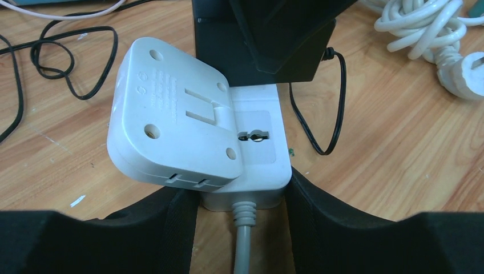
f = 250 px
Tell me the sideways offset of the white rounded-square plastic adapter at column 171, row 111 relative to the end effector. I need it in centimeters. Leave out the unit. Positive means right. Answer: -2.9
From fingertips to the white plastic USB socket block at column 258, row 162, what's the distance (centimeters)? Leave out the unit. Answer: 2.9
